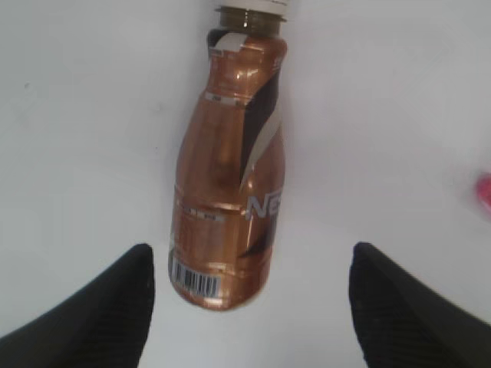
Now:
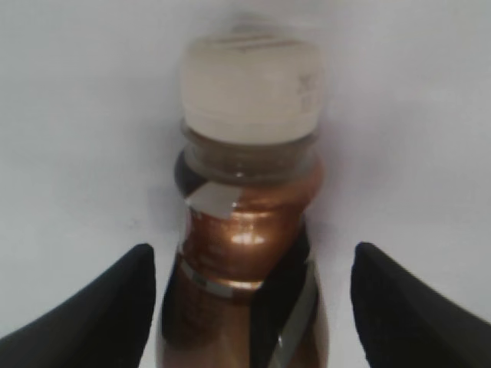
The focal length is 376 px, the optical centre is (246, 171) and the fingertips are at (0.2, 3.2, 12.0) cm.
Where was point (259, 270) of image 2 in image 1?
[251, 90]
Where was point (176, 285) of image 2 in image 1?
[199, 111]
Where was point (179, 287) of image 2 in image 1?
[201, 110]
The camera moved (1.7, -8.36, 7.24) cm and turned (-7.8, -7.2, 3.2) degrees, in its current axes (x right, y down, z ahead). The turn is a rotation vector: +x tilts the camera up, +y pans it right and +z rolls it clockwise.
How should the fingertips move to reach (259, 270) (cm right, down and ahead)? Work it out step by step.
In image 1: (251, 90)
Lens distortion: small
Corrected for the turn = (251, 90) rotated by (7.8, 7.2, -3.2) degrees = (294, 32)
Disparity in y = 32 - 270 = -238 px
Pixels from centre = 32 - 171 = -139 px
Depth = (focal length * move down - pixels from centre * move ahead) / disparity = (376 * (-8.36) - (-139) * 7.24) / (-238) = (-3143.36 - (-1006.36)) / (-238) = -2137 / (-238) = 9.0 cm
Right of the camera = (x - centre x) * depth / focal length = (259 - 246) * 9.0 / 376 = 0.3 cm
Down from the camera = (y - centre y) * depth / focal length = (270 - 171) * 9.0 / 376 = 2.4 cm
Offset = (right, down, depth) - fingertips = (0.3, 2.4, 9.0) - (0.2, 3.2, 12.0) = (0.1, -0.8, -3.0) cm
Between the fingers? no
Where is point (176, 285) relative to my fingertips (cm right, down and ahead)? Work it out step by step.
In image 1: (199, 111)
Lens distortion: small
Corrected for the turn = (199, 111) rotated by (7.8, 7.2, -3.2) degrees = (241, 59)
Disparity in y = 59 - 285 = -226 px
Pixels from centre = 59 - 171 = -112 px
Depth = (focal length * move down - pixels from centre * move ahead) / disparity = (376 * (-8.36) - (-112) * 7.24) / (-226) = (-3143.36 - (-810.88)) / (-226) = -2332.48 / (-226) = 10.3 cm
Right of the camera = (x - centre x) * depth / focal length = (176 - 246) * 10.3 / 376 = -1.9 cm
Down from the camera = (y - centre y) * depth / focal length = (285 - 171) * 10.3 / 376 = 3.1 cm
Offset = (right, down, depth) - fingertips = (-1.9, 3.1, 10.3) - (0.2, 3.2, 12.0) = (-2.1, -0.1, -1.7) cm
Between the fingers? maybe
